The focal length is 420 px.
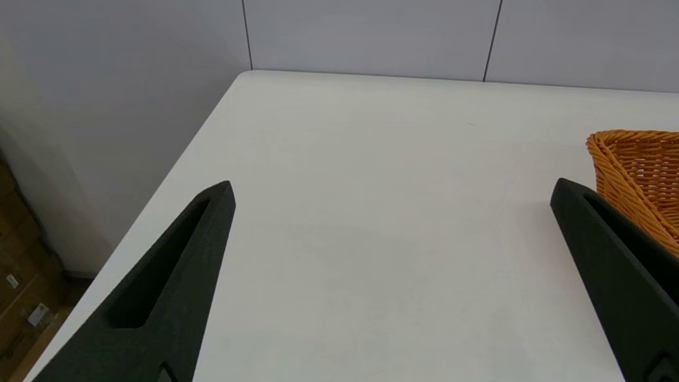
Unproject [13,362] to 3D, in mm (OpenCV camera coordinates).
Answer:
(-811, 429, 1086)

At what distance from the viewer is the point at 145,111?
2.670 feet

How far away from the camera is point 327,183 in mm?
482

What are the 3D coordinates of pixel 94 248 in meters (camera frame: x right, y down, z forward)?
(-0.649, 0.154, 1.160)

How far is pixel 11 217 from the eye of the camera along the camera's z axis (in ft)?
3.414

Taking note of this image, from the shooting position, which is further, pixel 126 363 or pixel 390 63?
pixel 390 63

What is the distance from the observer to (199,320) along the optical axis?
0.093m

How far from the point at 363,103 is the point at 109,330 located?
59.4cm

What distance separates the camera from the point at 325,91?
673 mm

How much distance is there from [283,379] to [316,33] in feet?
1.827

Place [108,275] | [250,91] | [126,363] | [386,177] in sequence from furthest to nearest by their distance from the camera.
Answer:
[250,91] > [386,177] > [108,275] > [126,363]

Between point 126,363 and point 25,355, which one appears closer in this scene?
point 126,363

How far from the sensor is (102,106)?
0.815 m

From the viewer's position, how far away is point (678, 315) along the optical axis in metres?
0.070

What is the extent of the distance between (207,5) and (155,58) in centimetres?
13.8

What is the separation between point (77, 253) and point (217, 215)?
1275 millimetres

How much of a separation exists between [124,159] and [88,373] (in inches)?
36.10

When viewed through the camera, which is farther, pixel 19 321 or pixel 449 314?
pixel 19 321

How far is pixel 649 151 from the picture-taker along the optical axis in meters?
0.411

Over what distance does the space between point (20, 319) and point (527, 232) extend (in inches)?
48.48

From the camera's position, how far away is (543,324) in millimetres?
331

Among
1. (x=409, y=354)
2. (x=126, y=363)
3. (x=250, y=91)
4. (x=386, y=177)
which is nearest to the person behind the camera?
(x=126, y=363)

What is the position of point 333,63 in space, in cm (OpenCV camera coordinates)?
(-0.8, -21.3, 72.5)
